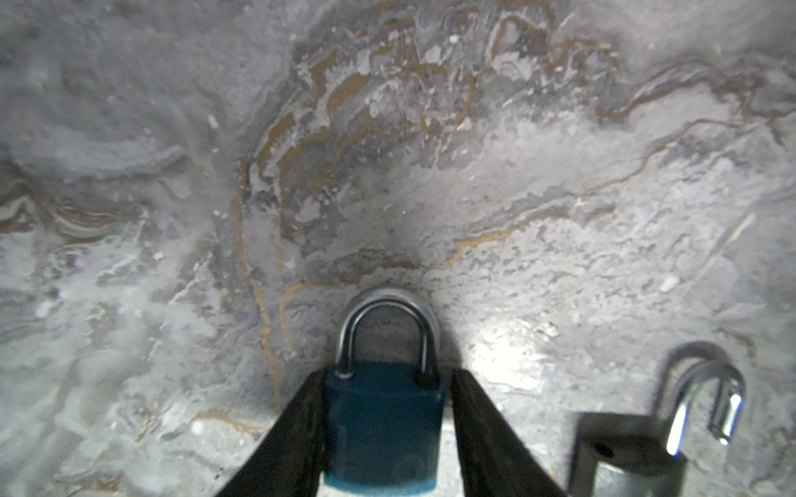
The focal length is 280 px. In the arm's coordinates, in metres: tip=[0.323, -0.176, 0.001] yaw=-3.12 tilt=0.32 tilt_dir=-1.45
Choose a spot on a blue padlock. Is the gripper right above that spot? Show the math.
Blue padlock: at (384, 421)
Spot straight below the gripper: (388, 393)
Error right in the image ≈ -0.001 m
Error up in the image ≈ 0.000 m
Image right, in the arm's axes = (cos(yaw), sin(yaw)) = (cos(-3.12), sin(-3.12)) = (-1.000, -0.022)
Image up, in the arm's axes = (-sin(yaw), cos(yaw)) = (0.022, -1.000)
Move = error right × image right + error up × image up = -0.001 × (-1.000, -0.022) + 0.000 × (0.022, -1.000) = (0.001, 0.000) m
New position = tip + move = (0.323, -0.176) + (0.001, 0.000) = (0.324, -0.176) m
Distance to move = √(0.001² + 0.000²) = 0.001 m
Lined up (within 0.02 m)? 0.001 < 0.02, so yes
